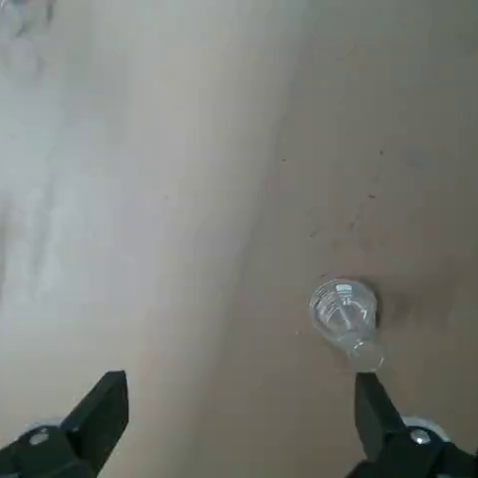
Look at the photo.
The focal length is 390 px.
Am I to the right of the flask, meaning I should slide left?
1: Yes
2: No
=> 2
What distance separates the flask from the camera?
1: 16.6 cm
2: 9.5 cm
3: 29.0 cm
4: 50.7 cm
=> 4
